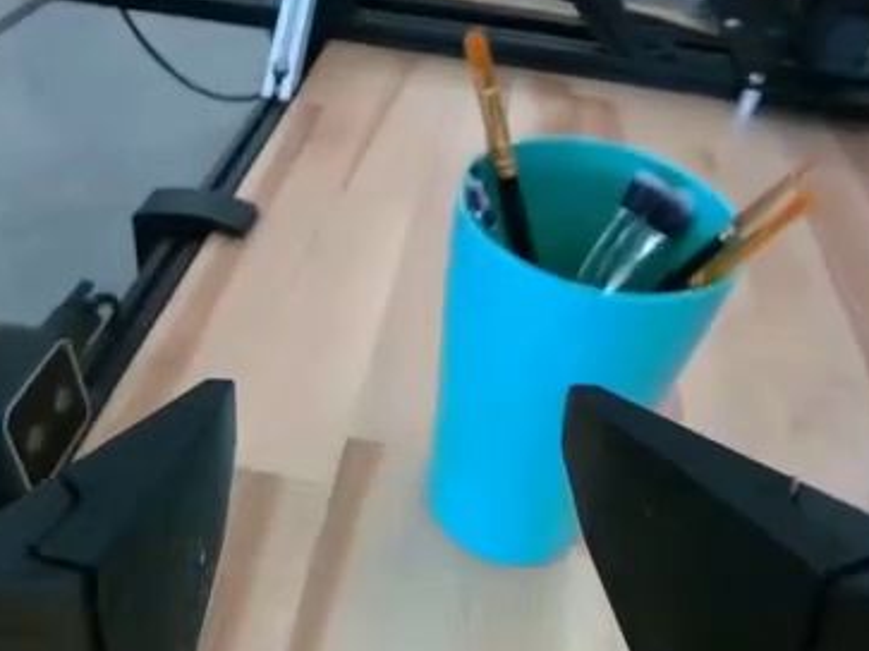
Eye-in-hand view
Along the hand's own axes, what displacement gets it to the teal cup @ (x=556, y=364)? 4.9 centimetres right, then 3.6 centimetres down, then 8.7 centimetres forward
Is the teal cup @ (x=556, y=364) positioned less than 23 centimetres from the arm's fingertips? Yes
